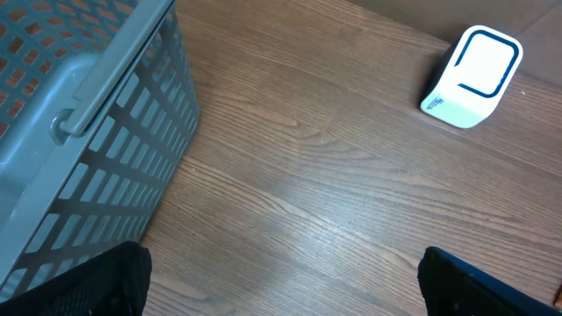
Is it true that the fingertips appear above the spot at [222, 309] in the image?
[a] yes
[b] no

[a] yes

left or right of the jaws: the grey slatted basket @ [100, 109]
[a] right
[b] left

[b] left

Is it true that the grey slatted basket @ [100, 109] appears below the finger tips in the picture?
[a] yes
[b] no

[b] no

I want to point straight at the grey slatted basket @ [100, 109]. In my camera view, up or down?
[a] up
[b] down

[a] up

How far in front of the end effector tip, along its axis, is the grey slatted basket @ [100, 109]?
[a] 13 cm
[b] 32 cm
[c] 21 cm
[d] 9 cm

[d] 9 cm

